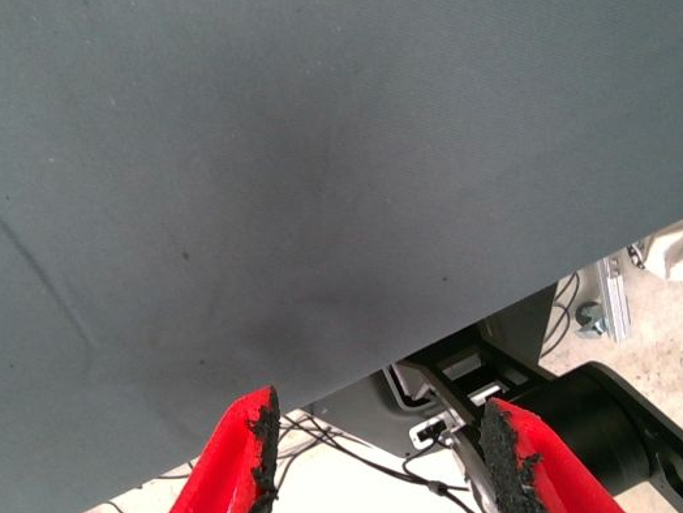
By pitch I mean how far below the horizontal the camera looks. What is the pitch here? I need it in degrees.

~67°.

